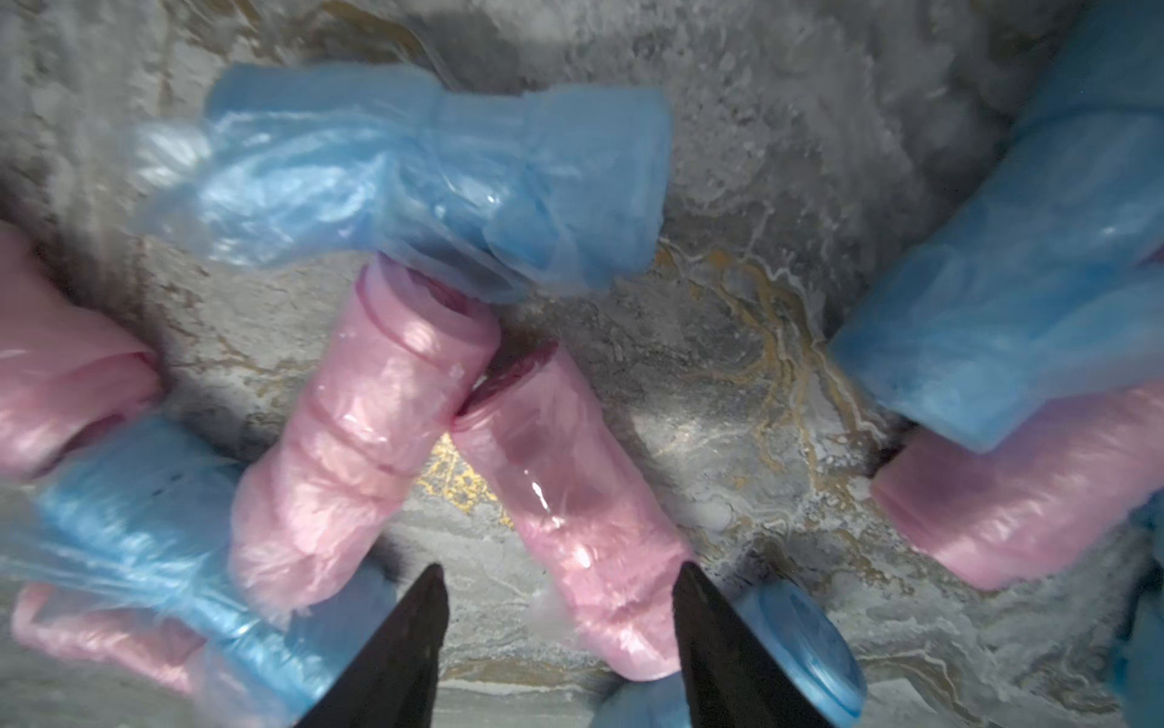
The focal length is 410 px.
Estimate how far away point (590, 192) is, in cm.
8.0
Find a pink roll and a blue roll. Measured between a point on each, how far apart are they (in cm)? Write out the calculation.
Pink roll: pixel (531, 435), depth ≈ 10.5 cm
Blue roll: pixel (511, 193), depth ≈ 8.3 cm
Gap in the image plane ≈ 5.0 cm
Depth gap = 10.5 − 8.3 = 2.2 cm
Total distance = √(gap in the image plane² + depth gap²) = √(5.0² + 2.2²) = 5.5 cm
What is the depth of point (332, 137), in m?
0.08
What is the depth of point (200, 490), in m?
0.13
